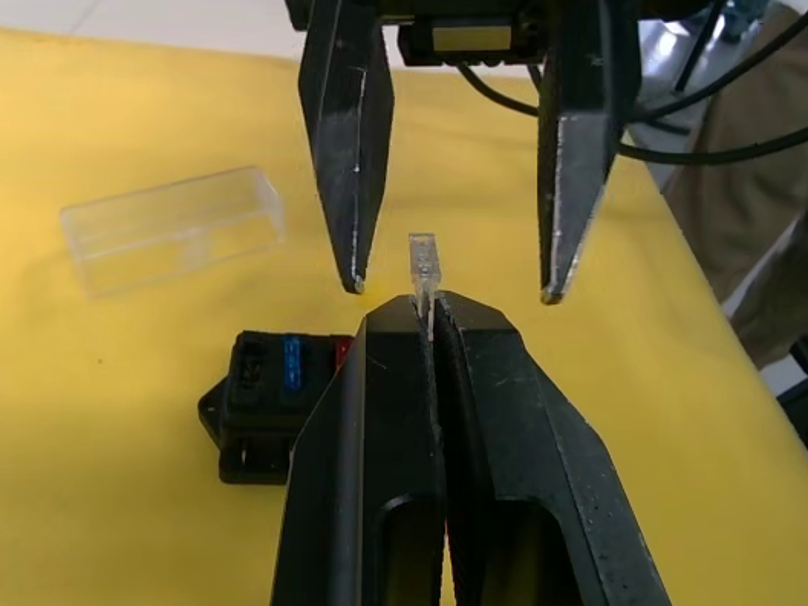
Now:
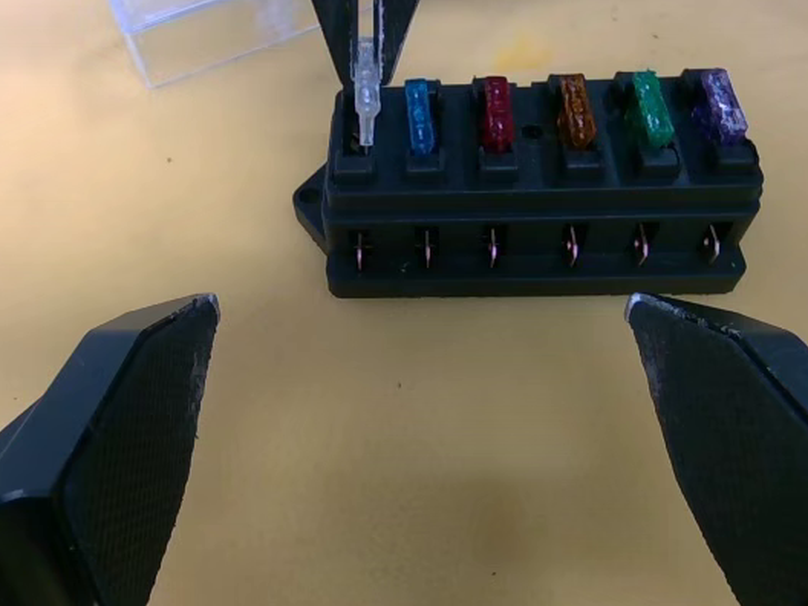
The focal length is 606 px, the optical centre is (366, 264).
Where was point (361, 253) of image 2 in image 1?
[245, 453]
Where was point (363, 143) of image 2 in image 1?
[253, 379]
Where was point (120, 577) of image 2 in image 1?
on the gripper
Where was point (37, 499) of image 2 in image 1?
on the gripper
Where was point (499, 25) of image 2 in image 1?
hidden
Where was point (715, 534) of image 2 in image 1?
on the gripper
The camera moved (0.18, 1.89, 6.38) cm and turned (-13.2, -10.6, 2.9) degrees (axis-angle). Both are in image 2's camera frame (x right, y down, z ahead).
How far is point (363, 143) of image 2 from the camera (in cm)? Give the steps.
Match in image 1: (253, 379)
Lens distortion: small
With the camera's turn undone = (253, 379) rotated by (13.2, 10.6, -2.9) degrees = (370, 240)
Shift in y = 240 - 143 = 97 px
Pixels from centre = 240 - 264 = -24 px
Depth = (focal length * move down - pixels from centre * move ahead) / shift = (606 * 1.89 - (-24) * 6.38) / 97 = (1145.34 - (-153.12)) / 97 = 1298.46 / 97 = 13.4 cm
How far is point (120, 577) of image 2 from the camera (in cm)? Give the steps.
Match in image 1: it moves with the camera, so can't triangulate
Estimated depth: about 6.6 cm
